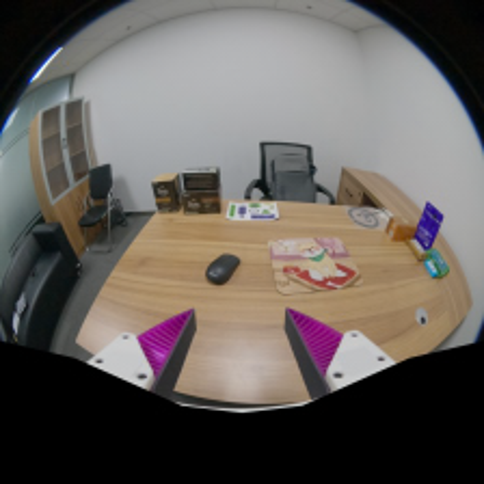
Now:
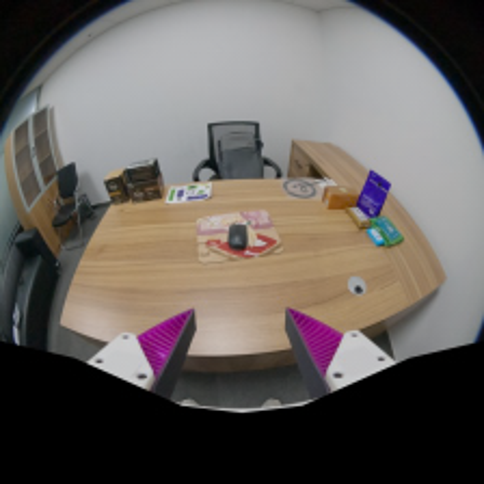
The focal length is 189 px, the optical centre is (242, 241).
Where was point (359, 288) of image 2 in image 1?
[423, 319]
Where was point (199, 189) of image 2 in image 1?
[263, 208]
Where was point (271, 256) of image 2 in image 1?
[352, 288]
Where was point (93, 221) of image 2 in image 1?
[127, 228]
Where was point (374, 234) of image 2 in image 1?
[430, 266]
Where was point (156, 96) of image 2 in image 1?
[204, 107]
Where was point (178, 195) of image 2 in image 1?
[239, 212]
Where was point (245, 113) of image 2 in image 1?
[294, 135]
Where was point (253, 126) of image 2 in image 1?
[306, 149]
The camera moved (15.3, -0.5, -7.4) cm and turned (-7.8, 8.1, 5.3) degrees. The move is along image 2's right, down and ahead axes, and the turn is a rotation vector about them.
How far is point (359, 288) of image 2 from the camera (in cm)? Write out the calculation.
In image 1: (423, 319)
Lens distortion: too large to triangulate
Depth by eye ≈ 47.2 cm
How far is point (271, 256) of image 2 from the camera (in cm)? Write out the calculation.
In image 1: (352, 288)
Lens distortion: too large to triangulate
Depth by eye ≈ 55.7 cm
